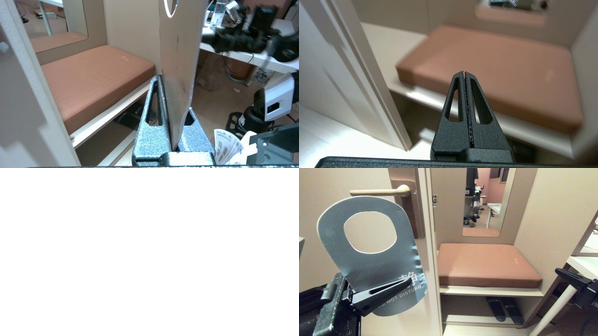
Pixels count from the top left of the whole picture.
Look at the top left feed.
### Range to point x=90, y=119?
66.1 cm.

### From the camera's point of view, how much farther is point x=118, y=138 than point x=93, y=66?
16.8 cm.

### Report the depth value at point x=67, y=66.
84.1 cm.

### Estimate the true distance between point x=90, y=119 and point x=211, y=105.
117.4 cm.

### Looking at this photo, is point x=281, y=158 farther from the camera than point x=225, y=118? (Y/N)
N.

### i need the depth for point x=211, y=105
145.6 cm.

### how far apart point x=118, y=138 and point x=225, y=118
93.9 cm.

